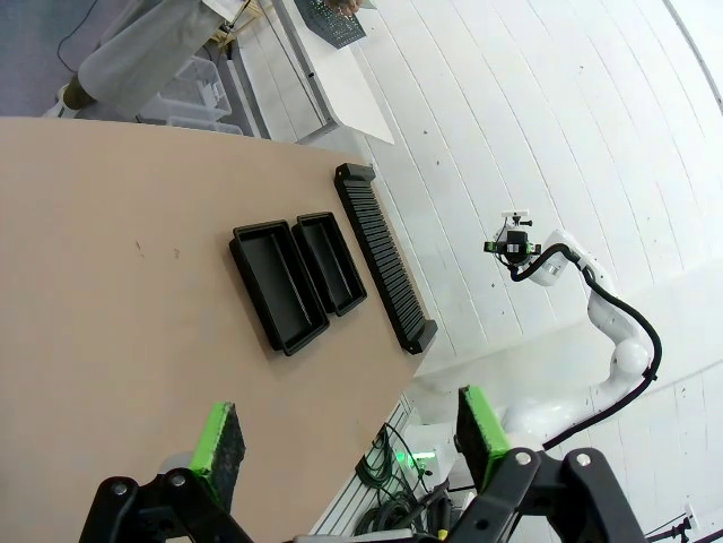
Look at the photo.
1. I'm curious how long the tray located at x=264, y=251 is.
Around 0.190 m long.
